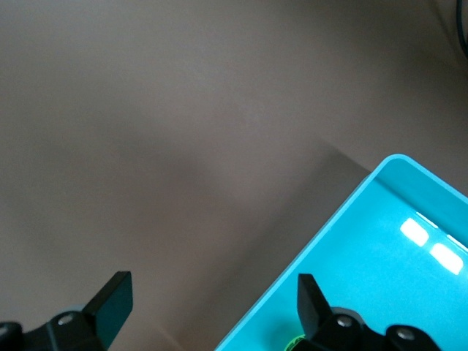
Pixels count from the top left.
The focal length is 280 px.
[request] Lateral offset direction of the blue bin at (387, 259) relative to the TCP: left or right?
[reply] Right, judging by the image.
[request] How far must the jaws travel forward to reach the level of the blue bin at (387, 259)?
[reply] 16.2 cm in the pointing direction.
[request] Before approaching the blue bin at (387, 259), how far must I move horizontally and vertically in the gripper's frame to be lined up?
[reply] Move the gripper 19.3 cm right and 5.8 cm down.
